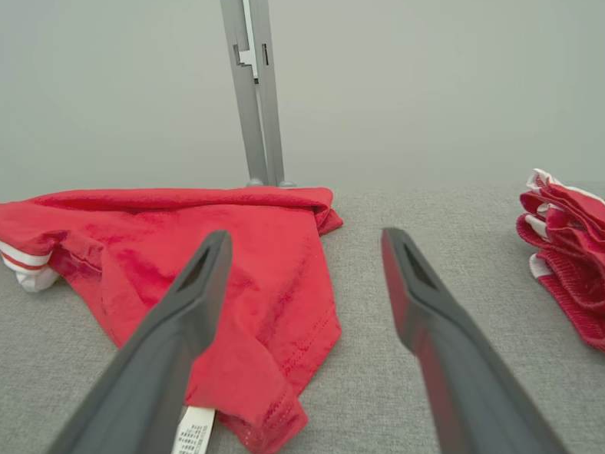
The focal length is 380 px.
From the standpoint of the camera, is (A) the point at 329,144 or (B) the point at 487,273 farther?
(A) the point at 329,144

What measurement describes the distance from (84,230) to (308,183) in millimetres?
511

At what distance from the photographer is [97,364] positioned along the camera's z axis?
0.246m

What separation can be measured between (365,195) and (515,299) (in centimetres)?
19.9

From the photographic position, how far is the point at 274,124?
2.370 ft

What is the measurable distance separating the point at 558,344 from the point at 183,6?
703mm

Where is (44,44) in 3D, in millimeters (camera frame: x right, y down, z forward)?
(-495, -351, 682)

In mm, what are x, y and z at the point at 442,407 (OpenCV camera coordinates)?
(25, 33, 70)

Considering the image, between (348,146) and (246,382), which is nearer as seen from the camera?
(246,382)

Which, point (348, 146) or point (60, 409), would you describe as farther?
point (348, 146)

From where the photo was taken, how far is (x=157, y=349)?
0.234ft

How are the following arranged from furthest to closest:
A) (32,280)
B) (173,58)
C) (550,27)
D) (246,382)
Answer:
(173,58) > (550,27) > (32,280) > (246,382)

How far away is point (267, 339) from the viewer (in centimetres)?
22.9

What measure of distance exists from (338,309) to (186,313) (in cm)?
20.3

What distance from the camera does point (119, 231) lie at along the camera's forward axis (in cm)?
34.0

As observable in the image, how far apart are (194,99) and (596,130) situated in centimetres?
74.4

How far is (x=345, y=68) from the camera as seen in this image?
0.653 metres

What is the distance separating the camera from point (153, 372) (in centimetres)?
6.7

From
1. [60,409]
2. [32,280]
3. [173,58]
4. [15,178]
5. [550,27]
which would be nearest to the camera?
[60,409]

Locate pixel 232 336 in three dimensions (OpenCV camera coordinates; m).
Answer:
(-0.039, 0.062, 0.216)

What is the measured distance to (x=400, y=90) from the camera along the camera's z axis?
2.182 feet

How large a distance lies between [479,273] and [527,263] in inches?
1.70

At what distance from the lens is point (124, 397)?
0.062 meters
